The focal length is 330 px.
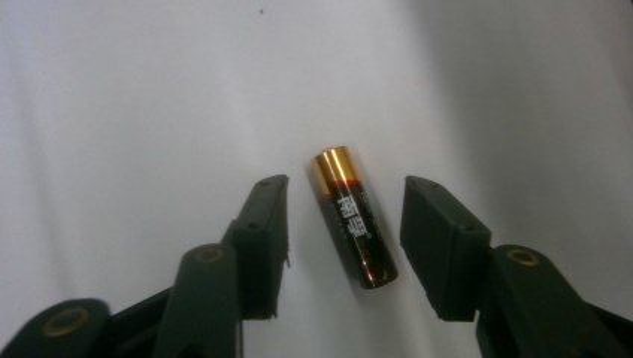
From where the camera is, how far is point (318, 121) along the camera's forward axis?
0.125 m

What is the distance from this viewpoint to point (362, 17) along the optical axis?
13.0 centimetres

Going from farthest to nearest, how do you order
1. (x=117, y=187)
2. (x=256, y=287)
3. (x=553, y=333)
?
(x=117, y=187) → (x=256, y=287) → (x=553, y=333)

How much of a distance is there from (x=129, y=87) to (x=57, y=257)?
6.8 centimetres

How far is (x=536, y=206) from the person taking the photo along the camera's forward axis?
0.124m

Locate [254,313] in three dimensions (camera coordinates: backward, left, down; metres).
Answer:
(-0.073, 0.014, 0.030)

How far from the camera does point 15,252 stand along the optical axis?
4.57 inches

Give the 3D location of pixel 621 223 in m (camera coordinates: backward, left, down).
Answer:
(-0.124, -0.117, 0.017)

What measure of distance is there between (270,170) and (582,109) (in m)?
0.126

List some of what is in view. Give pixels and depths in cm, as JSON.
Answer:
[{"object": "AA battery", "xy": [354, 217], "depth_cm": 10.6}]

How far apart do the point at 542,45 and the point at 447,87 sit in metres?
0.045

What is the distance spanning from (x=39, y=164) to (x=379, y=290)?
0.134 m

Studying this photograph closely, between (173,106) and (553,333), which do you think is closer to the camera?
(553,333)

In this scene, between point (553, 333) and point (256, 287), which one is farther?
point (256, 287)

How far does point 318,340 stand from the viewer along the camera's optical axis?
0.379 feet

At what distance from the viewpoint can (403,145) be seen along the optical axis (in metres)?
0.125

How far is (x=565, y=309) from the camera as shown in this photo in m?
0.052

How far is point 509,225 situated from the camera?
12.3 cm
